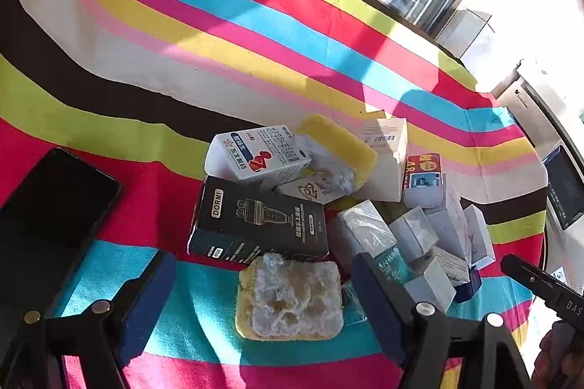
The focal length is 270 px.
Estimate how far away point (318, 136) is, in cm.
19.9
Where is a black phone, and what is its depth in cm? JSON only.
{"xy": [39, 235], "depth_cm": 12.8}
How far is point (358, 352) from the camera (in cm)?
17.8
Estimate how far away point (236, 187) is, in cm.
16.5
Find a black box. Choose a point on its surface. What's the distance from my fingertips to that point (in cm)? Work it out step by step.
Where the fingertips would meet: at (260, 260), depth ≈ 13.1 cm
Black box: at (239, 221), depth ≈ 15.4 cm
Forward = object depth − fingertip depth = 15.4 − 13.1 = 2.3 cm
Right of the fingertips ≈ -1.2 cm
Down from the fingertips ≈ -1.7 cm
Total distance = √(forward² + right² + down²) = √(2.3² + (-1.2)² + (-1.7)²) = 3.1 cm
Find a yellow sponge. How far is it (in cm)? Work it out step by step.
Position in the image: (334, 149)
Opposite edges: (298, 127), (368, 177)
Apparent size = √((368 − 298)² + (177 − 127)²) = 86 px
Physical size ≈ 6.7 cm
Depth = focal length × physical size ÷ apparent size = 270 × 6.7 ÷ 86 = 21.0 cm
